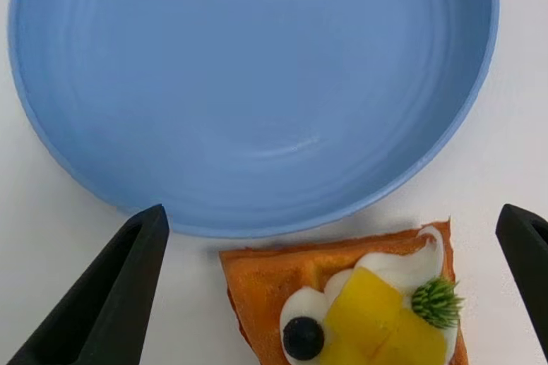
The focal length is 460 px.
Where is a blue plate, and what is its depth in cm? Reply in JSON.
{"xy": [242, 101], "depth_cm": 20.3}
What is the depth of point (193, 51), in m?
0.21
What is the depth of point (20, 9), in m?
0.19
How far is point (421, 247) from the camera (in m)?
0.16
